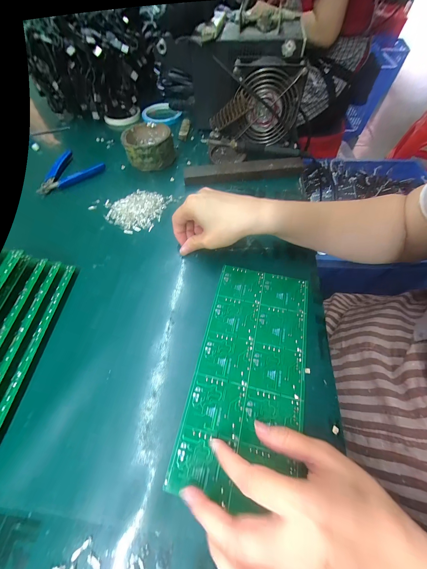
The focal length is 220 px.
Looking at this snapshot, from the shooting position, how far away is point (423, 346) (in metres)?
0.23

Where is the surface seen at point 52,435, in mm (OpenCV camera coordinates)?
(-145, 137, 199)

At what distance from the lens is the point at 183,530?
0.17 meters

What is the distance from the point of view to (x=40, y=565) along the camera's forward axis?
16.3cm

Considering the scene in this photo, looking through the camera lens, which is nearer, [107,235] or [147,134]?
[107,235]

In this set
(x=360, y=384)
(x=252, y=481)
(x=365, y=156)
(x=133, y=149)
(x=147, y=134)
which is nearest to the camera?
(x=252, y=481)

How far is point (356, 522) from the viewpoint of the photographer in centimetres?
13.6

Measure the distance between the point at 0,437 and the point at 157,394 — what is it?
142 millimetres

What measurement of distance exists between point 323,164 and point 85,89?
763mm

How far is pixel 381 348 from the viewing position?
0.27 meters

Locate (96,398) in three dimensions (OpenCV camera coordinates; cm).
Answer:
(-11.5, 11.2, 21.7)

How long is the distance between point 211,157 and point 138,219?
0.614ft

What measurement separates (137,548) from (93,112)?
66.0 cm

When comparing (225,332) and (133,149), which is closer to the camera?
(225,332)

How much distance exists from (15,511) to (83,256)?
0.855 feet

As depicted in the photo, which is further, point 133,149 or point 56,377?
point 133,149

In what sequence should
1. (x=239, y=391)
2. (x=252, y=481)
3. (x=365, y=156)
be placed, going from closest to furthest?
1. (x=252, y=481)
2. (x=239, y=391)
3. (x=365, y=156)

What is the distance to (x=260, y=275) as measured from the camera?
28.3cm

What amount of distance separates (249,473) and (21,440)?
20.3 cm

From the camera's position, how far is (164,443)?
198 mm

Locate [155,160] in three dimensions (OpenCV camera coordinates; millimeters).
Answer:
(-102, -219, 388)

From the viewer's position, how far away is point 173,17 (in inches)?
18.39

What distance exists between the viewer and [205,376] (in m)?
0.22
